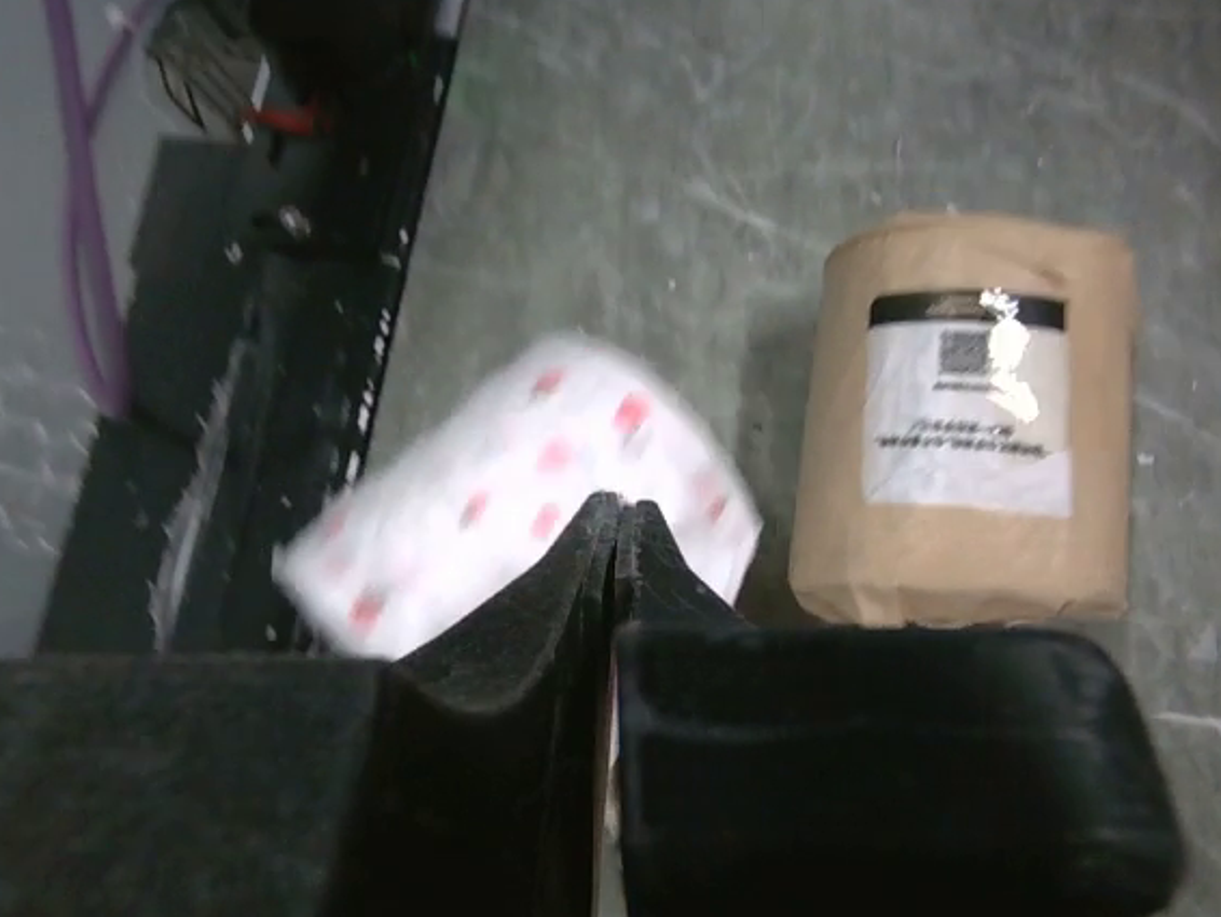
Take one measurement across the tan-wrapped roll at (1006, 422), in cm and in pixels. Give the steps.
Actual span ≈ 10.1 cm
Endpoints: (806, 416), (1130, 427)
Span in pixels = sqrt((1130 - 806)^2 + (427 - 416)^2) = 324 px
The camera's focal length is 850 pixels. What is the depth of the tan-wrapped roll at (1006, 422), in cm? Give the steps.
Distance = focal length * actual span / span in pixels = 850 * 10.1 / 324 = 26.5 cm
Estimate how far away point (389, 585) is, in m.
0.225
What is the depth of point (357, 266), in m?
0.377
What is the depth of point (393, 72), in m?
0.385
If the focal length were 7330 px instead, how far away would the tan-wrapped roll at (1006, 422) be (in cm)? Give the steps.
Distance = focal length * actual span / span in pixels = 7330 * 10.1 / 324 = 228.5 cm
